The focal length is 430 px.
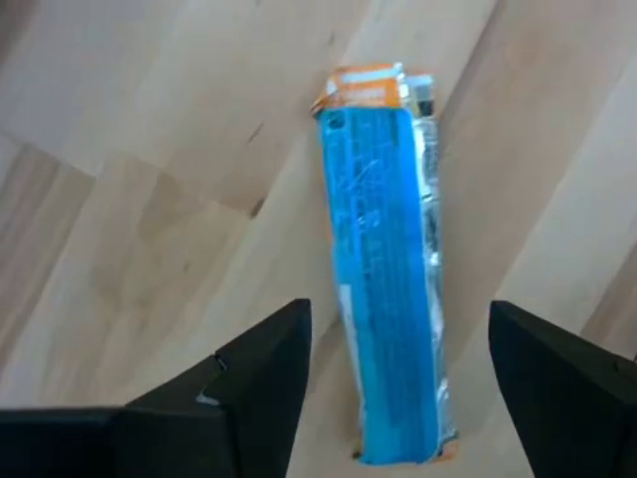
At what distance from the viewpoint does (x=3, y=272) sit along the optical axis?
0.421 ft

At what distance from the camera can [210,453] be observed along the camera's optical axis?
5.4 centimetres

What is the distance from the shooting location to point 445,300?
148mm

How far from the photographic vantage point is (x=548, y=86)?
13.7 cm

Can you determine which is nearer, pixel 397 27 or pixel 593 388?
pixel 593 388

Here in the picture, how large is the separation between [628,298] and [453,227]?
83 millimetres

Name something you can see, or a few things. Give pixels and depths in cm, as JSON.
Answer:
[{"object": "bright blue granola bar", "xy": [385, 287], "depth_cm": 12.3}]

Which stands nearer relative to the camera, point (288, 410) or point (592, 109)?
point (288, 410)

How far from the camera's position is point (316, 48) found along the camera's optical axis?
126mm

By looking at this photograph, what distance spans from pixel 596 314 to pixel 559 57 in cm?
9.7

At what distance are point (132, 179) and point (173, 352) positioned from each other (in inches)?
2.13

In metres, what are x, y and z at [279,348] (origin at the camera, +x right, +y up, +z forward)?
(-0.007, -0.020, 0.079)

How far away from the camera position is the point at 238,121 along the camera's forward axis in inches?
5.02

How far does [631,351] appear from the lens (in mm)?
163

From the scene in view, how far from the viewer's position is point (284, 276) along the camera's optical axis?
0.138 m

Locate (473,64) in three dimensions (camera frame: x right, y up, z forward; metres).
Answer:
(0.049, 0.055, 0.132)

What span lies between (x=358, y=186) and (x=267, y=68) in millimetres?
43

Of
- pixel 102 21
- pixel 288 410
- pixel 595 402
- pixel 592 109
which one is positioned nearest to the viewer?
pixel 595 402
